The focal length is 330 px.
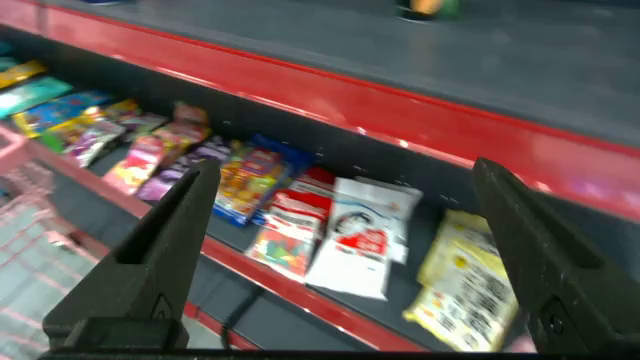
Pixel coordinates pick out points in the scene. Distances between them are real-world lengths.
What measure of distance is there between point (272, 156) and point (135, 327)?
723 mm

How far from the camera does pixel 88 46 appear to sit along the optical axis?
1.317 feet

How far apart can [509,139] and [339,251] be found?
42.0 centimetres

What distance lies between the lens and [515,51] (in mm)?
309

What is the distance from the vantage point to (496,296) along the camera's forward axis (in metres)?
0.551

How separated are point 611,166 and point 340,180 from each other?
19.24 inches

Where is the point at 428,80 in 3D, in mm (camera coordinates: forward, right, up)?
(254, 84, 78)

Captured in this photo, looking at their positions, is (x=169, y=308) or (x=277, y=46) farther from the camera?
(x=277, y=46)

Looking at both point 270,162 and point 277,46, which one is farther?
point 270,162

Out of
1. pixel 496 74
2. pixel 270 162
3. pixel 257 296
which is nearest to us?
pixel 496 74

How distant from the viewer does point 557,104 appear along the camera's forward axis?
0.765ft

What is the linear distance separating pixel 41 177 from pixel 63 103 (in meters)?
0.537

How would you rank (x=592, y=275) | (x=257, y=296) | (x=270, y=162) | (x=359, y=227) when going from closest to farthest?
(x=592, y=275), (x=359, y=227), (x=270, y=162), (x=257, y=296)

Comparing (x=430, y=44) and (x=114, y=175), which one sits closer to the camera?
(x=430, y=44)

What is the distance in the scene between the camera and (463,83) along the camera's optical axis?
0.836ft

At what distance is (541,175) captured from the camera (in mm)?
224

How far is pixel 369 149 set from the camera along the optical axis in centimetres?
70.9

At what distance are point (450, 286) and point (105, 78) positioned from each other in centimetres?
115.5

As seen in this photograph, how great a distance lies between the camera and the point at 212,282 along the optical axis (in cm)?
100.8

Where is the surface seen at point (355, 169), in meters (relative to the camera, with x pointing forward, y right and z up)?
(0.767, 0.083, 0.026)

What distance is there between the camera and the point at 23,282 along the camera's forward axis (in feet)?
3.717

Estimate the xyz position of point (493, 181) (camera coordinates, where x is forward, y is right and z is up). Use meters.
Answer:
(0.112, 0.059, 0.000)

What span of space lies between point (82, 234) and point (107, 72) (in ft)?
1.910
